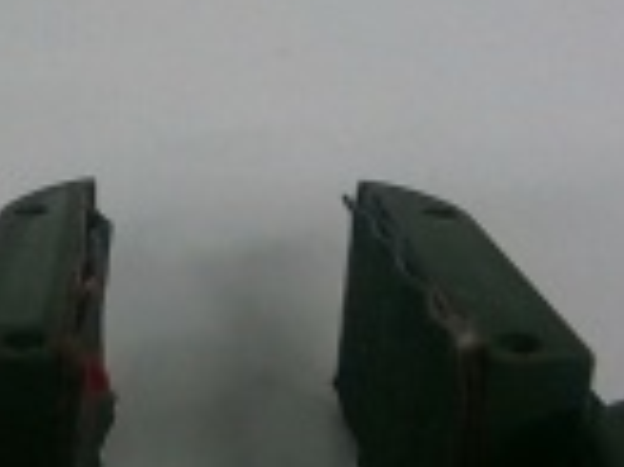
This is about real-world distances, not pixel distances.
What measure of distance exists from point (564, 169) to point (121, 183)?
0.179ft

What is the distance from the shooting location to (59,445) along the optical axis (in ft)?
0.23

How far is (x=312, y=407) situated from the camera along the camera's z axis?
113 millimetres

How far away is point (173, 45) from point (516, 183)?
0.05m

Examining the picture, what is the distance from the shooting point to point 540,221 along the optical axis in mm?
131

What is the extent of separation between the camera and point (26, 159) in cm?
12.5

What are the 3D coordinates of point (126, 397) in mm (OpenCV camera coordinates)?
(-20, 18, 111)

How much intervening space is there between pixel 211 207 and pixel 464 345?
0.06 m

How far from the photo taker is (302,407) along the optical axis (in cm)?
11.3

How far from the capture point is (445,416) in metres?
0.07

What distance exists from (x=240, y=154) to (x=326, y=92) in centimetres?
1.5

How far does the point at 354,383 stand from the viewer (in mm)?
94

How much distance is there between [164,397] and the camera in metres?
0.11

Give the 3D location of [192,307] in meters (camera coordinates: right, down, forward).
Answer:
(-0.014, 0.008, 0.118)

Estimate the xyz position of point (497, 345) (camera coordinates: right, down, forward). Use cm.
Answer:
(1.2, 0.7, 7.1)

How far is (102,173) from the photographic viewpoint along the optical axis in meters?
0.13

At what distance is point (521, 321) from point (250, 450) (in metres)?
0.04

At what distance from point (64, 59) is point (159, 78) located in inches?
0.51
